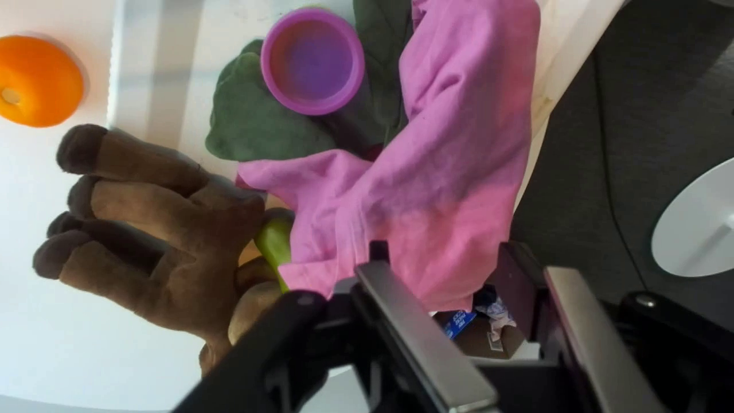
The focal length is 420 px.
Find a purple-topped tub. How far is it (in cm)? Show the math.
Position in the image: (312, 59)
Endpoints: (266, 84), (358, 38)
Size in the image = √((358 - 266)² + (84 - 38)²) = 103 px
True size ≈ 5.1 cm
Distance from the camera = focal length · true size / size in the image = 420 · 5.1 / 103 = 20.8 cm
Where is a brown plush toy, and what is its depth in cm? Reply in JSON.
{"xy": [178, 229], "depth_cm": 26.1}
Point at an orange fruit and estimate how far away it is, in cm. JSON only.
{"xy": [41, 81], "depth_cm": 35.5}
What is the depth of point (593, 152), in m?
1.305
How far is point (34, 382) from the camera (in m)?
0.649
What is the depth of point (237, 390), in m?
0.080
